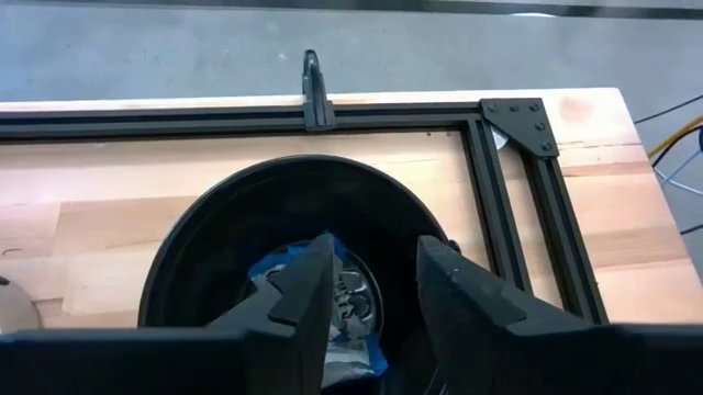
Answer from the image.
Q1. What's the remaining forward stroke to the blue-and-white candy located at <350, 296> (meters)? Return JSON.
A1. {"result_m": 0.115}

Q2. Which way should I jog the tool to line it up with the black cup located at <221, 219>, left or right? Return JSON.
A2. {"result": "left"}

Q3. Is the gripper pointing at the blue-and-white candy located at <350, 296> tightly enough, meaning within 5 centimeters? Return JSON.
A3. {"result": false}

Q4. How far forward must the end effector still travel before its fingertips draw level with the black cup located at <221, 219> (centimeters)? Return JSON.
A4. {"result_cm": 7.8}

